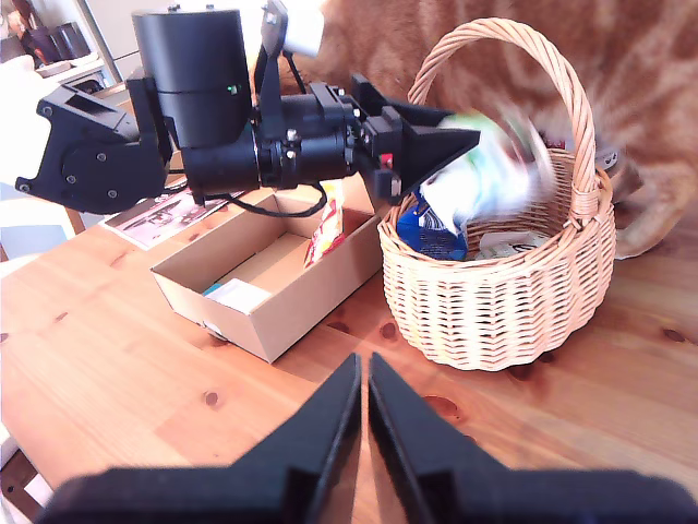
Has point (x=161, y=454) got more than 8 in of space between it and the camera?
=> yes
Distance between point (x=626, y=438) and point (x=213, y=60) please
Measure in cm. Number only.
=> 37.3
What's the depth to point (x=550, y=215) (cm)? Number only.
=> 51.4
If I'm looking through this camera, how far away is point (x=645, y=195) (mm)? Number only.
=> 499
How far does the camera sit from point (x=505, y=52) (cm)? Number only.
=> 44.9
